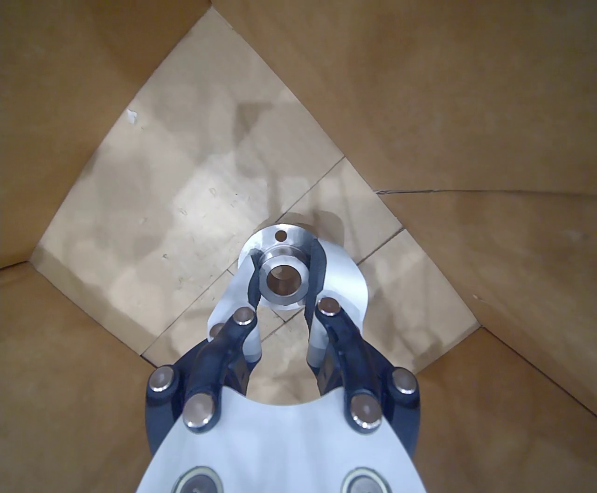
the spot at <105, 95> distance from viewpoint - 4.6 in
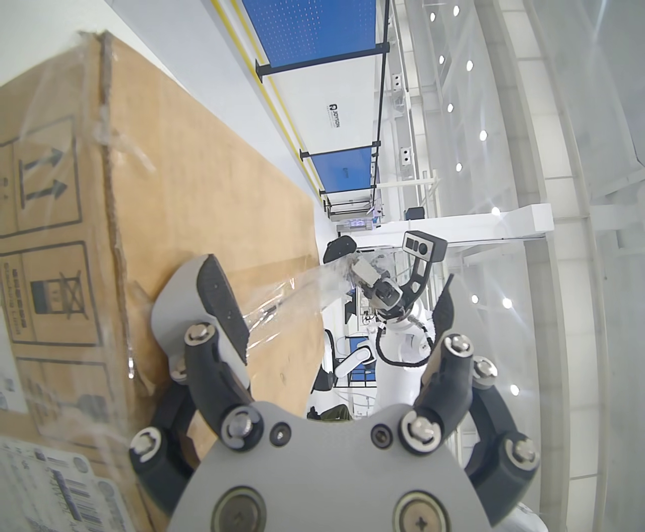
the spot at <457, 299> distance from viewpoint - 3.9 in
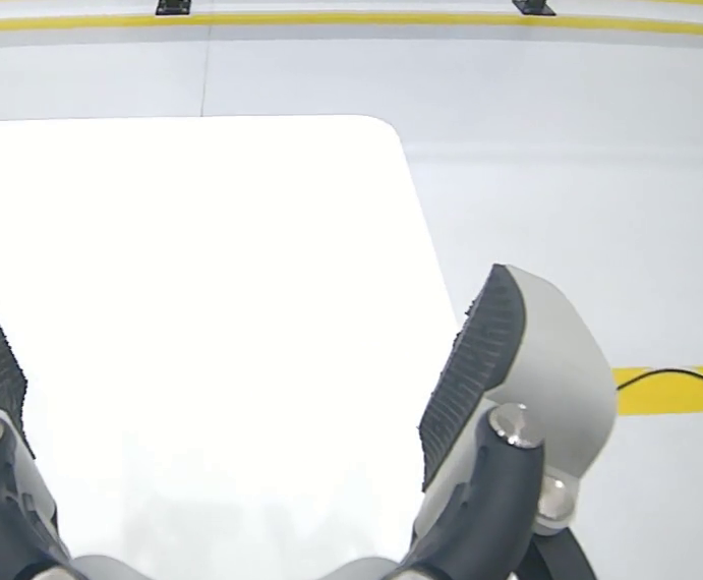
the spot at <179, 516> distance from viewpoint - 9.1 in
